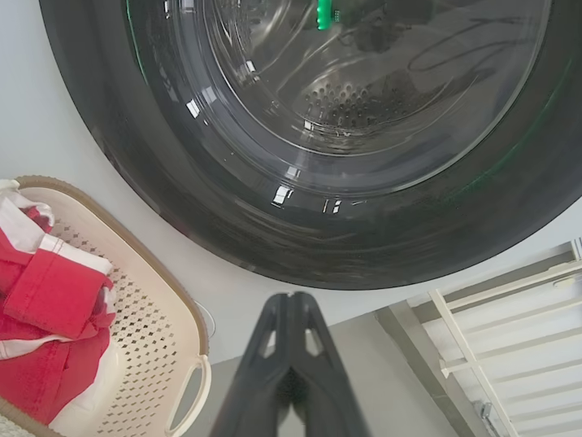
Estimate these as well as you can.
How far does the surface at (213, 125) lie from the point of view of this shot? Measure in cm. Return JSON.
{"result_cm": 44.4}
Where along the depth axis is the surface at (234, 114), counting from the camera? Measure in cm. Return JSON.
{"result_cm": 44.4}
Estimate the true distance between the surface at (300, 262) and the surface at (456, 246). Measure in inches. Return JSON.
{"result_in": 6.7}
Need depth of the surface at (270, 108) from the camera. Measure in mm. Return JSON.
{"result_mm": 443}
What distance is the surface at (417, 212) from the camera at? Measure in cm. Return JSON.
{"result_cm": 43.8}
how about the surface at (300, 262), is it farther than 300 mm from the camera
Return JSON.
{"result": true}
